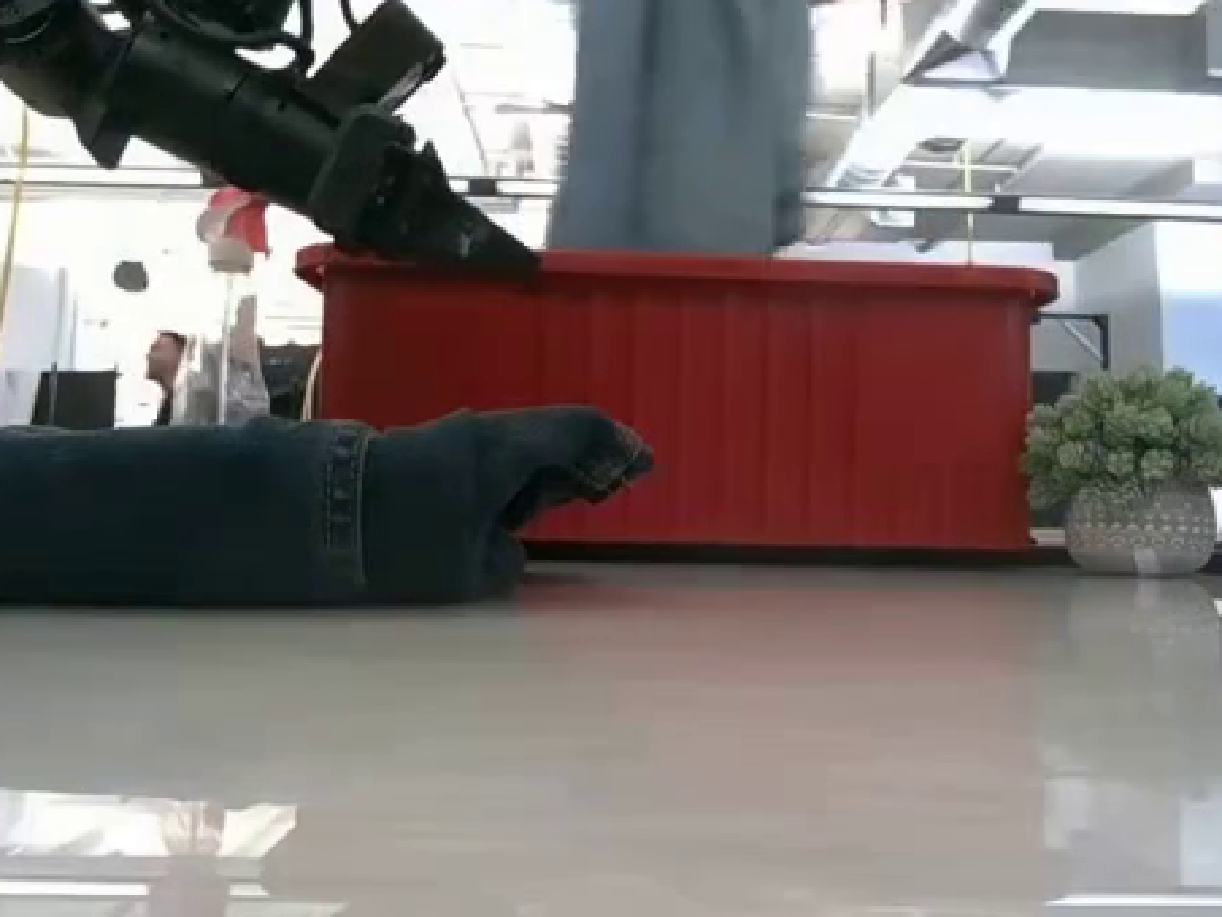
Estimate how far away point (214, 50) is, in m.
0.40
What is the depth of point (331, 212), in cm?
35.2
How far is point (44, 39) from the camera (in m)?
0.39
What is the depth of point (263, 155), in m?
0.41
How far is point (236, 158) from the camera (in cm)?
40.7
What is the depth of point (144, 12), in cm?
41.7
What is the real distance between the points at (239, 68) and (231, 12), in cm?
3.2
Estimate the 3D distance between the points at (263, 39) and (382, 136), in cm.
14.8
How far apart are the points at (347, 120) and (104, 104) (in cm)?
13.5
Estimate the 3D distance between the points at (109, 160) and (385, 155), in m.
0.17
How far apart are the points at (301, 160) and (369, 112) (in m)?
0.08
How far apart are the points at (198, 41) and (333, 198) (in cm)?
12.6
